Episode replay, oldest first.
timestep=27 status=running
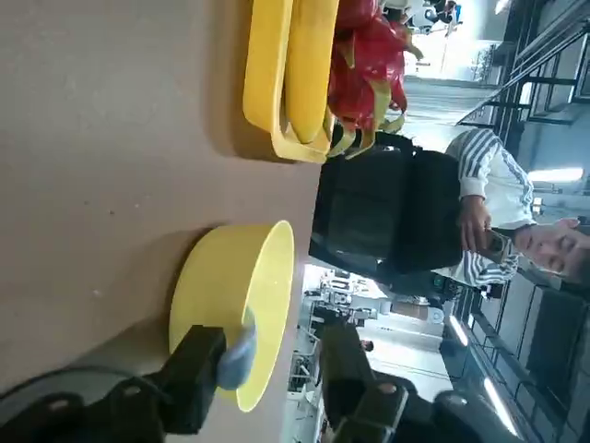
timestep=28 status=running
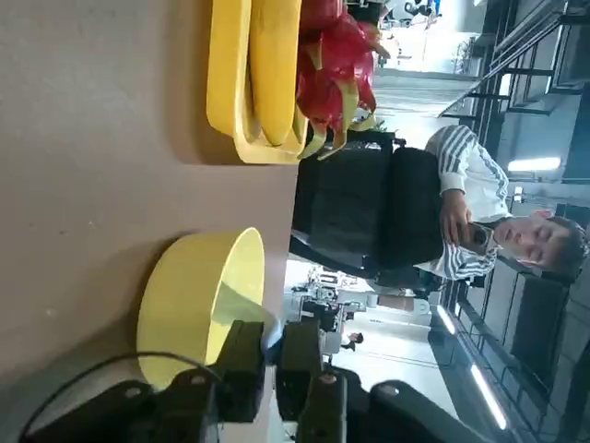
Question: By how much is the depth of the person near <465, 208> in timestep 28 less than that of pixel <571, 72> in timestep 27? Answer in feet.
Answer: 12.9 feet

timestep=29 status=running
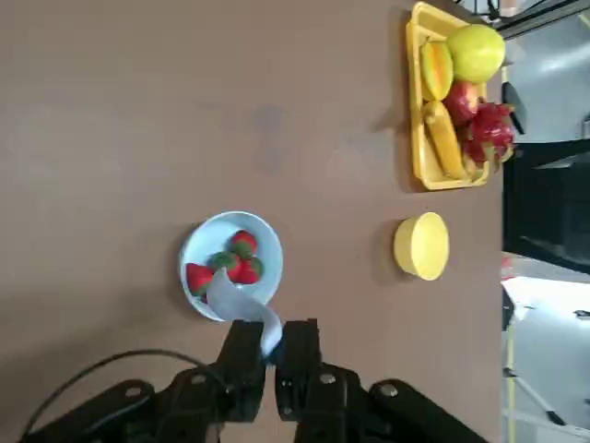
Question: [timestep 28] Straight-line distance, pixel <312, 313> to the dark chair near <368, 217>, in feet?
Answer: 17.6 feet

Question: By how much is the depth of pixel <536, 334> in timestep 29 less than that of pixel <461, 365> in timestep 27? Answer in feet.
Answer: 9.1 feet

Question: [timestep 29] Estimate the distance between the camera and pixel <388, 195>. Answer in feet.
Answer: 2.0 feet

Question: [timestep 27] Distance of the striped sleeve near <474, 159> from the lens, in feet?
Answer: 3.6 feet

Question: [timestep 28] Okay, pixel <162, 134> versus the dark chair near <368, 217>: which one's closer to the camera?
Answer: pixel <162, 134>

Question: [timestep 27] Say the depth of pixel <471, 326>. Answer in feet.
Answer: 20.9 feet

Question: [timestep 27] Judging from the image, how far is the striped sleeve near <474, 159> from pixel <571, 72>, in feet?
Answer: 17.9 feet

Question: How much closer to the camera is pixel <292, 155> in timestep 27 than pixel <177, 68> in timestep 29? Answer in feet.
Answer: 0.3 feet

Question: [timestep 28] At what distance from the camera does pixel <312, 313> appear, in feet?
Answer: 20.6 feet

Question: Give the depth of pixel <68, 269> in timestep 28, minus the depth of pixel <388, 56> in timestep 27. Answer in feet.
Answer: -0.6 feet

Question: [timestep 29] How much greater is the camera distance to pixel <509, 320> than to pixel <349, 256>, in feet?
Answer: 5.6 feet

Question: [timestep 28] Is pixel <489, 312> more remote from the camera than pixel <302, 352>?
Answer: yes

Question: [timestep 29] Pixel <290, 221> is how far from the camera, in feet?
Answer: 1.6 feet

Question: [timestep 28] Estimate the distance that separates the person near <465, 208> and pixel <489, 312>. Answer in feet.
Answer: 19.6 feet

